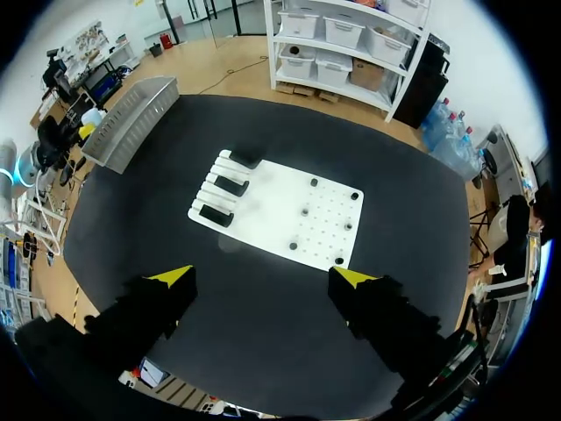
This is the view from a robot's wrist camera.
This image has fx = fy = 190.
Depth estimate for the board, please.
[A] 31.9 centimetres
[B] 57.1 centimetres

A

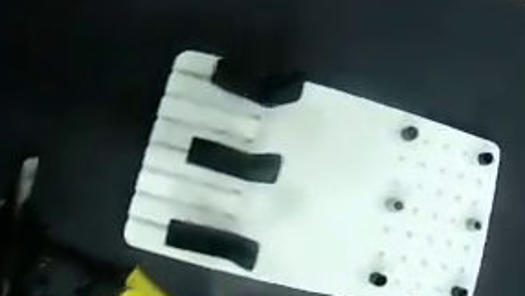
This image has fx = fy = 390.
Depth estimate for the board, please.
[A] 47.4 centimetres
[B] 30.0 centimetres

B

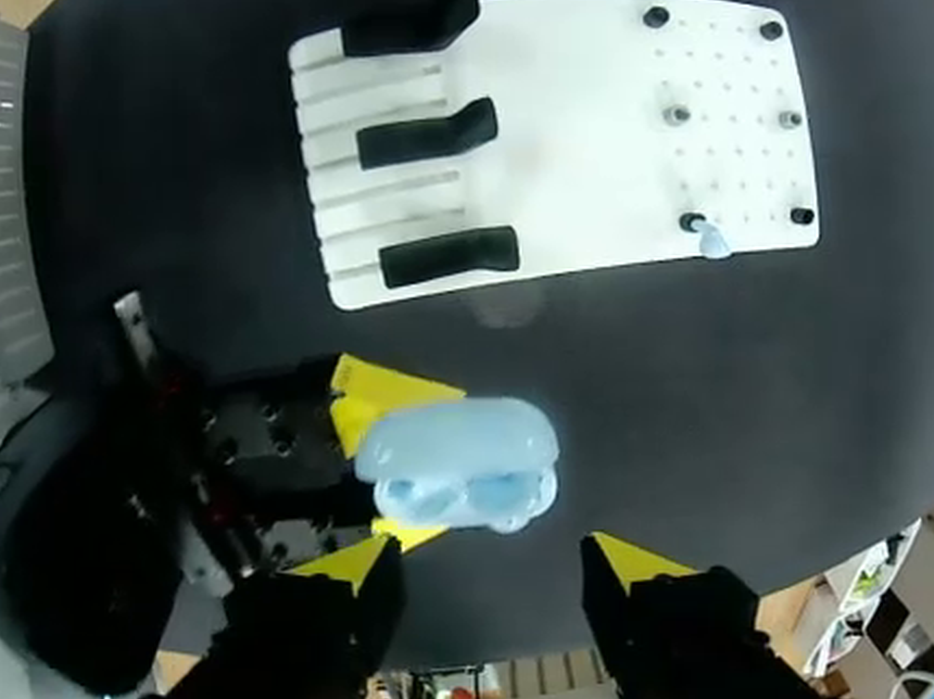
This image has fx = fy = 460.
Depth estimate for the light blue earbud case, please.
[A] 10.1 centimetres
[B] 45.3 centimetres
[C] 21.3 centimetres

A

